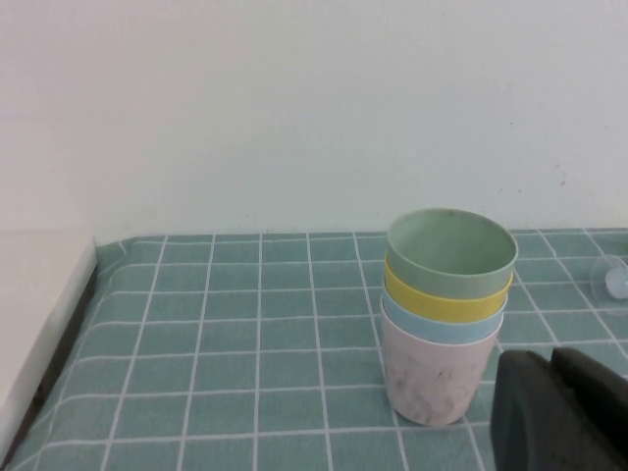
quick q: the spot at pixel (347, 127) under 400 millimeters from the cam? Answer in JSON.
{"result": false}

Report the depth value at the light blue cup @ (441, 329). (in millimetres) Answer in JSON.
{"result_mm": 362}

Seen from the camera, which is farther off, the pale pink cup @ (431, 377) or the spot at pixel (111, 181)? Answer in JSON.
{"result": "spot at pixel (111, 181)"}

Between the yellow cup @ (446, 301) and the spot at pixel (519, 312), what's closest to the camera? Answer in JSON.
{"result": "yellow cup @ (446, 301)"}

